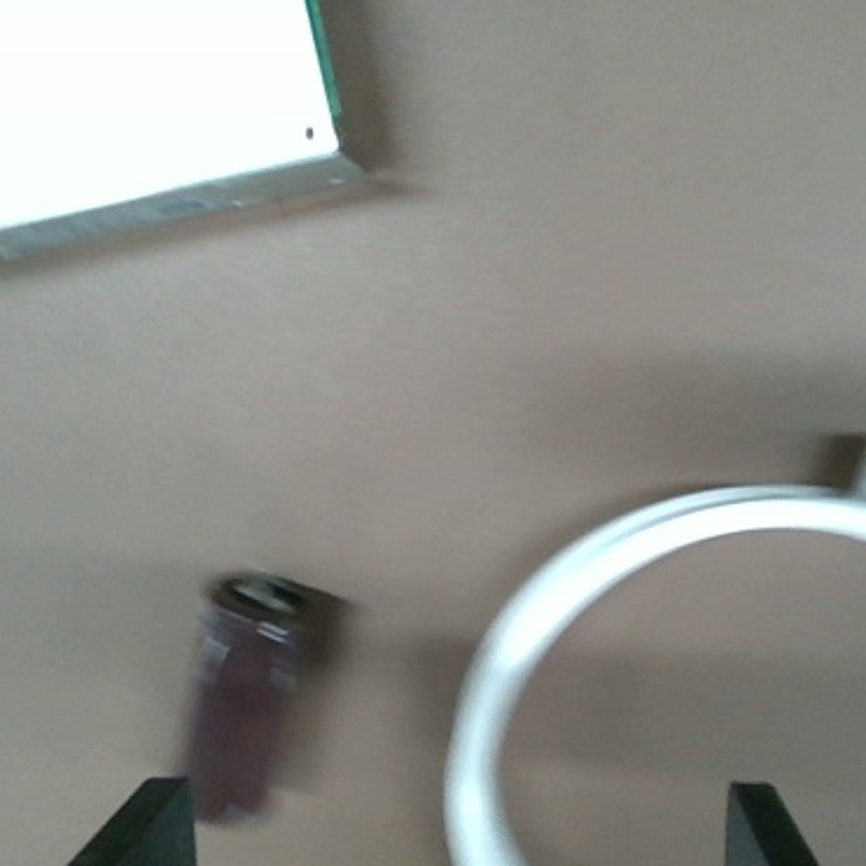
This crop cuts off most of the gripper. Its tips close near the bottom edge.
### The dark capacitor at pixel <250, 694> sits on which side of the fingers, left or right?
Left.

### How far am I from the white curved clip at pixel <477, 759>, measured at the fingertips in inches? Round it.
Approximately 3 inches.

### What is the projected distance from the fingertips to the dark capacitor at pixel <250, 694> along the approach direction in inches? Round it.
3 inches or so.

